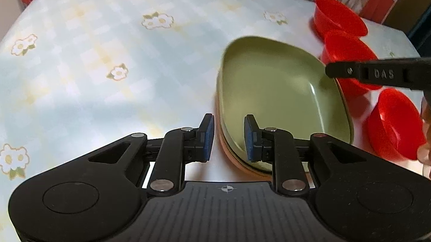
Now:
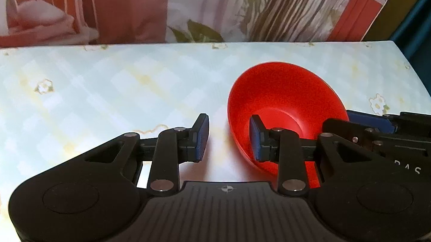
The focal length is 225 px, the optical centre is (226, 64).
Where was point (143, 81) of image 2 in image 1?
out of view
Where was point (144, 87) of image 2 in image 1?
out of view
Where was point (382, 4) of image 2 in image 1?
[394, 0]
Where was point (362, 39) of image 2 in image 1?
[382, 23]
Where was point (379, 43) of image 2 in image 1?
[393, 30]
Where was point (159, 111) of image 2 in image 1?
[277, 8]
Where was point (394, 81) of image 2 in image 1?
[399, 48]
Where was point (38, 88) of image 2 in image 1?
out of view
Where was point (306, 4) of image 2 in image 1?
out of view
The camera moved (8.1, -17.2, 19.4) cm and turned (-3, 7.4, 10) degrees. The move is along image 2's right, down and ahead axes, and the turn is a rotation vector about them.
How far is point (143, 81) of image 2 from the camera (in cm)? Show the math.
In image 1: out of view, so can't triangulate
Estimated depth ≈ 20.9 cm
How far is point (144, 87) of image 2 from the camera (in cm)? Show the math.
In image 1: out of view, so can't triangulate
Estimated depth ≈ 20.5 cm
